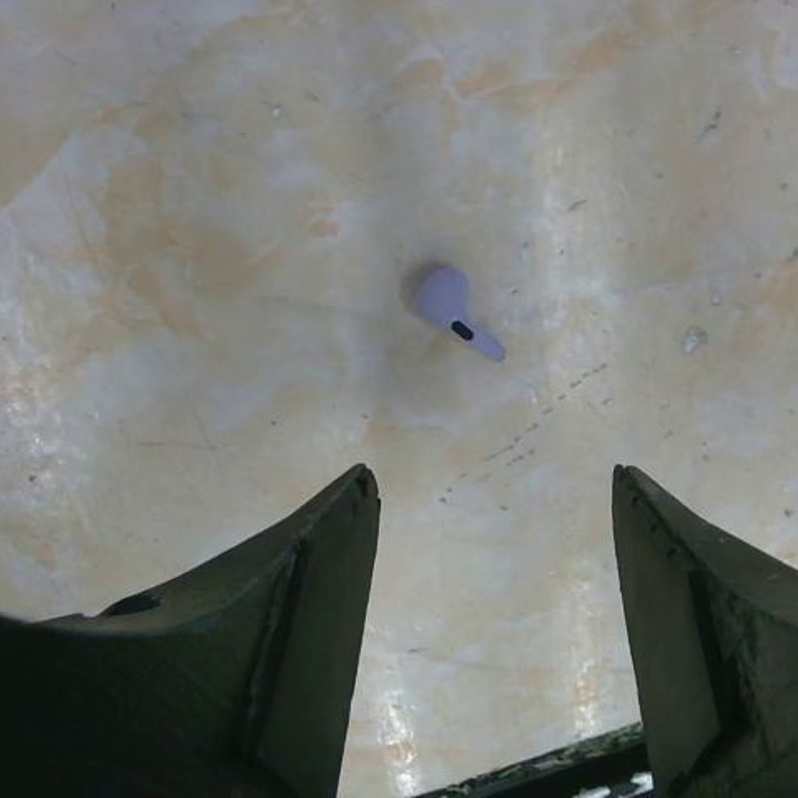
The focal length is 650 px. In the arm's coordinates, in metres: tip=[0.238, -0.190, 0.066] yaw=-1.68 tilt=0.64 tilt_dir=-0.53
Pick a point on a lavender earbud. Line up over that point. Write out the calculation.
Lavender earbud: at (444, 291)
Spot straight below the gripper: (448, 415)
Gap right in the image ≈ -0.001 m
Gap up in the image ≈ 0.038 m
Image right, in the arm's axes = (cos(yaw), sin(yaw)) = (cos(-1.68), sin(-1.68)) = (-0.109, -0.994)
Image up, in the arm's axes = (-sin(yaw), cos(yaw)) = (0.994, -0.109)
Move = gap right × image right + gap up × image up = -0.001 × (-0.109, -0.994) + 0.038 × (0.994, -0.109) = (0.038, -0.003) m
Goal = tip + move = (0.238, -0.190) + (0.038, -0.003) = (0.276, -0.193) m
Distance to move = √(0.038² + (-0.003)²) = 0.038 m
Already lined up (within 0.02 m)? 0.038 ≥ 0.02, so no
